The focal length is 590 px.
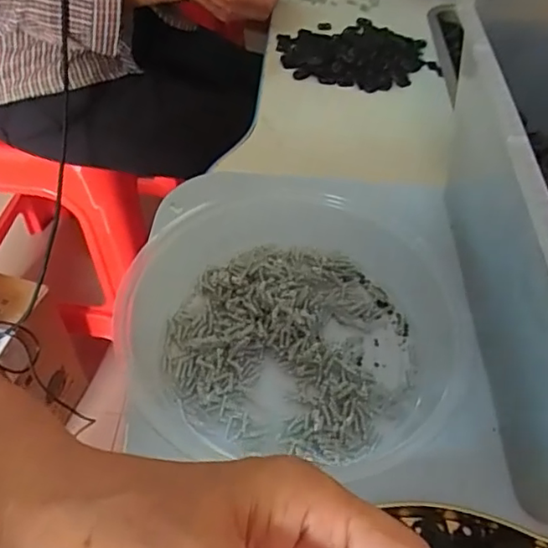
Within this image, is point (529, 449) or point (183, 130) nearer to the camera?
point (529, 449)

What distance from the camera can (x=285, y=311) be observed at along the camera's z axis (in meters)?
0.346

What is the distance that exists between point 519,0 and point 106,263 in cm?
78.0

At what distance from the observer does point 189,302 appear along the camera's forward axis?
0.373 metres

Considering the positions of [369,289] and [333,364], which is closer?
[333,364]

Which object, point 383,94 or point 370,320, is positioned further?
point 383,94

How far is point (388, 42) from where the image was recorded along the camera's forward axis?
691mm

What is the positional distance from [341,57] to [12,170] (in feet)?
1.695

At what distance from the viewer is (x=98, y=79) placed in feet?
2.527

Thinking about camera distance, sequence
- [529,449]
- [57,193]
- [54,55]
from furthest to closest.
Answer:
[57,193], [54,55], [529,449]

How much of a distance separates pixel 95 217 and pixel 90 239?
50 millimetres

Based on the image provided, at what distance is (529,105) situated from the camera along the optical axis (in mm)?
439

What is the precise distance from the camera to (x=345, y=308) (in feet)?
1.210

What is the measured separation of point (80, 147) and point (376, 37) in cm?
41.7

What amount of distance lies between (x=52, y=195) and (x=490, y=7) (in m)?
0.710

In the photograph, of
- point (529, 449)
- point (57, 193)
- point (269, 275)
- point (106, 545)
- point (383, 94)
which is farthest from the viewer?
point (57, 193)

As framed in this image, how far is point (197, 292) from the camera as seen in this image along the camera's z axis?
374mm

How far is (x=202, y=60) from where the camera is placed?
2.777ft

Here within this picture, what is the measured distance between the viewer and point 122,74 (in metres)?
0.779

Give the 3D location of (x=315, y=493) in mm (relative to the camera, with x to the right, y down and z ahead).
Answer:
(13, 66, 180)

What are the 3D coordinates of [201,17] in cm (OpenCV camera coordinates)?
(-11.4, -40.3, 90.2)

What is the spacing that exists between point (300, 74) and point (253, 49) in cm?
25.7

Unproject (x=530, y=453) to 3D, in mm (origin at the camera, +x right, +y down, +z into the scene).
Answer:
(137, 96, 314)
